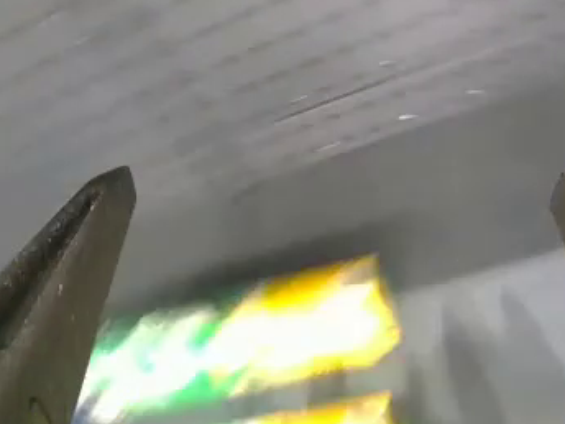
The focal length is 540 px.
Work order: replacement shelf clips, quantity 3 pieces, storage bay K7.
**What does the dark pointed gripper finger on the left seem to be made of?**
Dark metal or hard plastic

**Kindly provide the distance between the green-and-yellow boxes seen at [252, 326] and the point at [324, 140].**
About 7.2 inches

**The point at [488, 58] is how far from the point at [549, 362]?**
About 7.9 inches

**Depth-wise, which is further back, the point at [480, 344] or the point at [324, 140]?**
The point at [324, 140]

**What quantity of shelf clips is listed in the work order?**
The work order lists 3 pieces.

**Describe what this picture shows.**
A blurry close-up shows dark pointed gripper fingers at the left and right edges, with a bright yellow, green and white item below a grey surface with faint lines.

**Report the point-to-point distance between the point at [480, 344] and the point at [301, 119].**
About 8.9 inches

